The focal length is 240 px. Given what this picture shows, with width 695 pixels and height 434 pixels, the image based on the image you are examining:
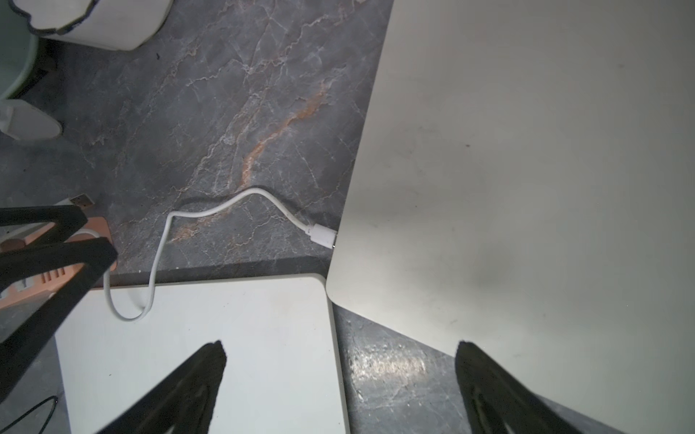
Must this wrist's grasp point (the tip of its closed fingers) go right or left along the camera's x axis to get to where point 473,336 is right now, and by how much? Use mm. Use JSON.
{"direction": "right", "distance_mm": 67}

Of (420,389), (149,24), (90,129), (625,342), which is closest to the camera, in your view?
(625,342)

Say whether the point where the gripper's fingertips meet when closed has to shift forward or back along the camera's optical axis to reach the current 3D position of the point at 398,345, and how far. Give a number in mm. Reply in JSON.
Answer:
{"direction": "forward", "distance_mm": 55}

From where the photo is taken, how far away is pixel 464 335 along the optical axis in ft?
0.412

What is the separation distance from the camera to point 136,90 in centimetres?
20.6

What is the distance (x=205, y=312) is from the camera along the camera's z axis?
0.591 ft

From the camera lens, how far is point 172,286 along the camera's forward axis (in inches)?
7.48

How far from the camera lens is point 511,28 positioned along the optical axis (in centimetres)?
11.2

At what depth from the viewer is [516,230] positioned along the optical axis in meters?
0.116

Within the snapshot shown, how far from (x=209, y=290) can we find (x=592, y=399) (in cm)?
22.4

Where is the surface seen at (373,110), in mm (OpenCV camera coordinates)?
(18, -55, 134)

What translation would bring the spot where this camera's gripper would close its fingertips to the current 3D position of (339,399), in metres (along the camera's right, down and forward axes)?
(-0.001, 0.056, 0.056)

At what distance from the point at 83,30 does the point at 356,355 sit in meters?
0.273

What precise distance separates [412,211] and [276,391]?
0.472ft

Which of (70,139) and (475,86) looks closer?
(475,86)

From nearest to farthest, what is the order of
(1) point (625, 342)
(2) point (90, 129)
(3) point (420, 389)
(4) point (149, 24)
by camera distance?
(1) point (625, 342) < (3) point (420, 389) < (4) point (149, 24) < (2) point (90, 129)

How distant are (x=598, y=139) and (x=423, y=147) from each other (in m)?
0.071

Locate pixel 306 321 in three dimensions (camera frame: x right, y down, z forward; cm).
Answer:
(-2.2, 6.2, 15.4)

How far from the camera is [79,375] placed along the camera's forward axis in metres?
0.236

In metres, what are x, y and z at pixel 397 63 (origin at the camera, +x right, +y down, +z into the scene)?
(0.030, -0.075, 0.129)

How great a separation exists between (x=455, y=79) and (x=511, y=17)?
1.26 inches

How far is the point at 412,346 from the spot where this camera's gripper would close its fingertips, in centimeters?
7.2

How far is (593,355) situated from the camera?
4.32 inches

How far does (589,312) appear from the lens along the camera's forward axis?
0.357ft

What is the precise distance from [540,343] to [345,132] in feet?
0.475

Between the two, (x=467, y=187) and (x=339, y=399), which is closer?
(x=467, y=187)
